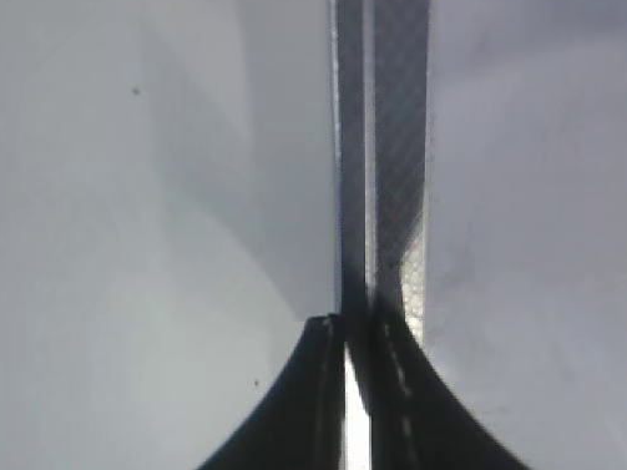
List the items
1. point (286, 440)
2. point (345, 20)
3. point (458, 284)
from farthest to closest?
point (458, 284), point (345, 20), point (286, 440)

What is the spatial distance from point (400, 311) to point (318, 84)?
46mm

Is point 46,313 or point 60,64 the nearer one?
point 60,64

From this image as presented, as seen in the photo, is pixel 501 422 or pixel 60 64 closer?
pixel 60 64

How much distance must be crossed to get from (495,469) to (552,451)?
3.19 inches

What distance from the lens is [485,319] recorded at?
12.4 centimetres

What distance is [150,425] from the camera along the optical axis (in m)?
0.140

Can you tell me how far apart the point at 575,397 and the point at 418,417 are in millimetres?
68

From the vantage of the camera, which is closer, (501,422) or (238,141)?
(238,141)

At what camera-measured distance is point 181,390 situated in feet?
0.447

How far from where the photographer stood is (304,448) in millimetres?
77

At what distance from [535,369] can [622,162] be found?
0.047m

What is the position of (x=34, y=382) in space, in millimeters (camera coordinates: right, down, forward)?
(-59, 31, 135)

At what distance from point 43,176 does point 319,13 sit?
5.9cm

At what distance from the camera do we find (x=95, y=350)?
0.132m

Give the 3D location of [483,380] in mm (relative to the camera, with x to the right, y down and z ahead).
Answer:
(36, 31, 131)

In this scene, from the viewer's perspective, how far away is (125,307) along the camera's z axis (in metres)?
0.128

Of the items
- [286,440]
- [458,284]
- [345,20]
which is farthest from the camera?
[458,284]

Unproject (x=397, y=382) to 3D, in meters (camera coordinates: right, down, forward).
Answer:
(0.012, 0.022, 0.092)

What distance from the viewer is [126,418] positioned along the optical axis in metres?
0.139

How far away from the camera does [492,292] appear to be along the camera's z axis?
0.400 ft

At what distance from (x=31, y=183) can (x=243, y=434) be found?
67 mm

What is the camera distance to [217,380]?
0.444 feet
